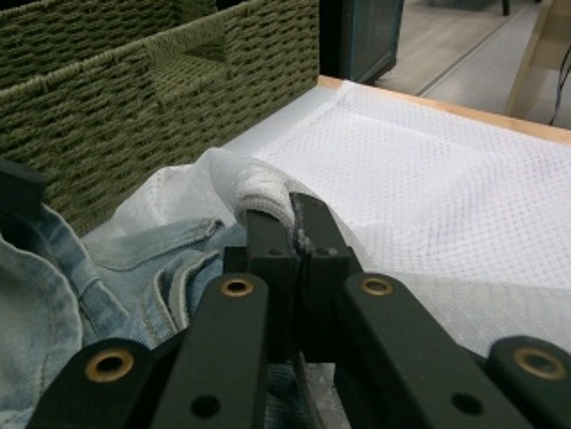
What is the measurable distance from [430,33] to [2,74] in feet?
8.460

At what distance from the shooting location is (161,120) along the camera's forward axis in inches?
12.58

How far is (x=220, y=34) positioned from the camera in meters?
0.334

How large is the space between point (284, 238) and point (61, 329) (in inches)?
6.52

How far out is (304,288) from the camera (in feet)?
0.278

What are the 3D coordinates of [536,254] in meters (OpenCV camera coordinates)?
(0.161, 0.026, 0.259)

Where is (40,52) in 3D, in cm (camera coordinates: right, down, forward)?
(-29.2, -19.2, 44.0)

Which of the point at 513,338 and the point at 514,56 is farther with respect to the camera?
the point at 514,56

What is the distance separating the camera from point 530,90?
1439 millimetres

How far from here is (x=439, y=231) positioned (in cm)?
28.1

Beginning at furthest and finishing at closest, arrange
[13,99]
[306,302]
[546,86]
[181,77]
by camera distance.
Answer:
[546,86], [181,77], [13,99], [306,302]

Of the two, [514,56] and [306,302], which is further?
[514,56]

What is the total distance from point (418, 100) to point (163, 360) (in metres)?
0.471

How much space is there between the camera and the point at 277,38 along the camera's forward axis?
393mm

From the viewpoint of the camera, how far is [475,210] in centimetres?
29.5

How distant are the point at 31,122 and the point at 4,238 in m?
0.085

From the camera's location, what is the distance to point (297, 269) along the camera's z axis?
88 mm

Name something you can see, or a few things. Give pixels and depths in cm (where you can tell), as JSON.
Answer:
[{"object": "denim", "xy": [47, 295], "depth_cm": 20.1}, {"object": "mesh bag", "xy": [463, 199]}]
